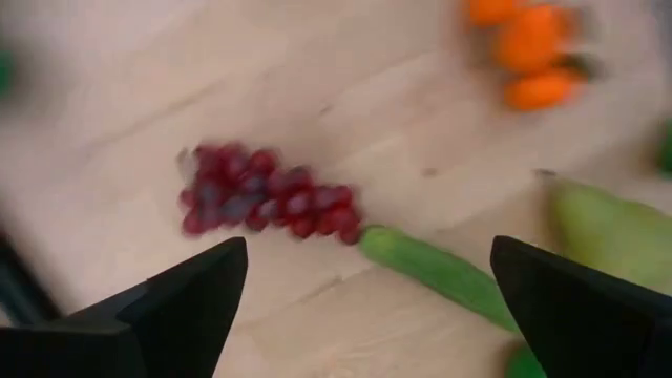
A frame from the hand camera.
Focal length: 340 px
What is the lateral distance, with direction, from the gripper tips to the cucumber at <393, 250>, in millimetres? right 30 millimetres
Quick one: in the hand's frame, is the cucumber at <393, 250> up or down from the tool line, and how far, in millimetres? down 72 millimetres
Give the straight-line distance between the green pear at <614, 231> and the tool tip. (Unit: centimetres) roughly 24 centimetres
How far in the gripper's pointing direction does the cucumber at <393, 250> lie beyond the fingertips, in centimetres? roughly 13 centimetres
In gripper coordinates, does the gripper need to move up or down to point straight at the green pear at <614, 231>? down
